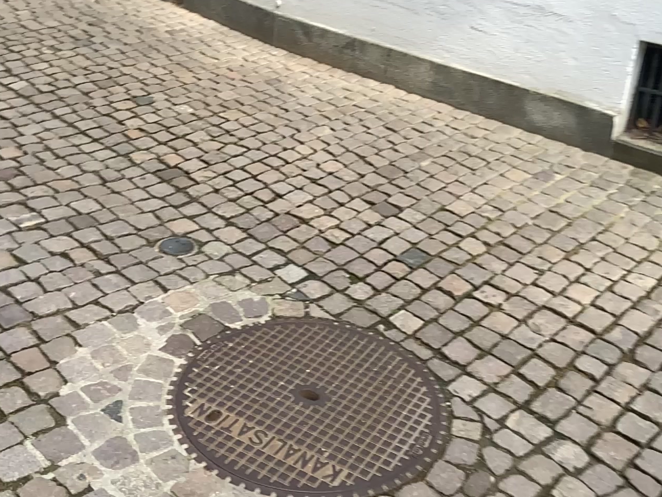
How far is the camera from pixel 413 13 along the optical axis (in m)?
4.04

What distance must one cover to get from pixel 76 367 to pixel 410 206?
4.69 feet

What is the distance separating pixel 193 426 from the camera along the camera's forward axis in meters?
2.08

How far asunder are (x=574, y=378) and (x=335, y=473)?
784 mm

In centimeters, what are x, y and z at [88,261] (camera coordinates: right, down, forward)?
(-77, 4, 269)

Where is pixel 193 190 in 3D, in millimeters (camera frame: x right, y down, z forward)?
(-520, -222, 3199)

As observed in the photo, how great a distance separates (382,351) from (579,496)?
690 millimetres

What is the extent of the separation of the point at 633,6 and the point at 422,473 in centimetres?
221

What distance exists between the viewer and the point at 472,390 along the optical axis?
2307 mm

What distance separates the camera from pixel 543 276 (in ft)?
9.12

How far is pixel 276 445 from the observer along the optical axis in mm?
2051

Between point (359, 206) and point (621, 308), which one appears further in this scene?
point (359, 206)

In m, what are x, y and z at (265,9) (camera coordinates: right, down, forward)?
(-0.38, -1.35, 4.72)

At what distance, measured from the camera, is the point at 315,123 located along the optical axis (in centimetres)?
378

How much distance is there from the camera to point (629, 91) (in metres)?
3.41

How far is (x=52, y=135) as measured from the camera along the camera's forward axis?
138 inches

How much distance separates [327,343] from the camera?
244 cm

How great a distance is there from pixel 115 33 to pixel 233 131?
5.17 feet

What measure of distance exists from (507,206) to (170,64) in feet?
6.89
